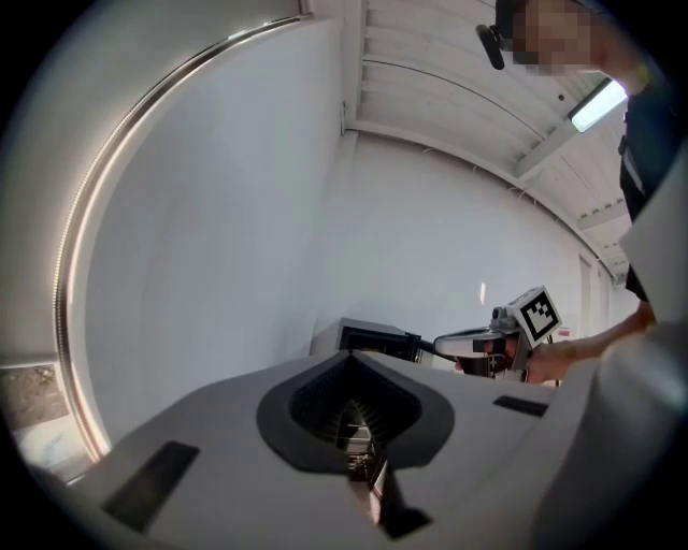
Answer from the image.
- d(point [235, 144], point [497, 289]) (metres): 1.89
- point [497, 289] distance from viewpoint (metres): 1.15
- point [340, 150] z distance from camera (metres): 1.27
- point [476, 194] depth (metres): 1.28
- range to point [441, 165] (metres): 1.31
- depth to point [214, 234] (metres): 0.30
